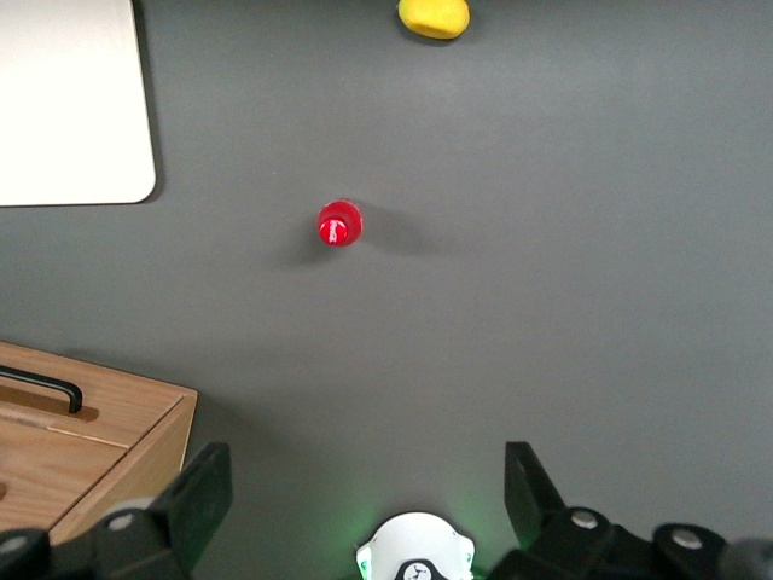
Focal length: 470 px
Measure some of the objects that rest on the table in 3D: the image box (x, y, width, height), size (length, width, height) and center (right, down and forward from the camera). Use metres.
1. red bottle: [316, 198, 46, 48], [0.044, 0.043, 0.166], [-0.052, -0.082, 0.546] m

